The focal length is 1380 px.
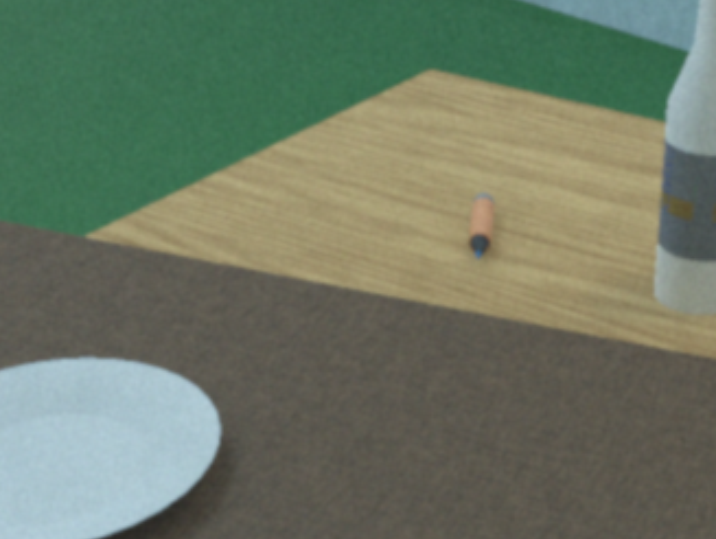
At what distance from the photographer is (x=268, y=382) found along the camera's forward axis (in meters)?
0.871

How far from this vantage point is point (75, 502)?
2.498 feet

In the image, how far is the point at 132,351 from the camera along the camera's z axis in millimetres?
914

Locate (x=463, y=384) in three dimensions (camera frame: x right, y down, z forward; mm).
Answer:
(65, 71, 858)

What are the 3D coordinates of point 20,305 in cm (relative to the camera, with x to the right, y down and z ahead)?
(-23.1, 2.6, 97.7)

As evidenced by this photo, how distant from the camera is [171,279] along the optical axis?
100.3 cm

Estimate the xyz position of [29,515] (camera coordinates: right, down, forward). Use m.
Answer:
(-0.176, 0.133, 0.753)

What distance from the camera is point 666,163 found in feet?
2.952

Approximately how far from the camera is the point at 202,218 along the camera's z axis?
43.07 inches

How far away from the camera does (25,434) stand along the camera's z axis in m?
0.824

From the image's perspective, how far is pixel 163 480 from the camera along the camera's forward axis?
2.502 feet

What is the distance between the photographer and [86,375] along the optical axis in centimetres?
86.2
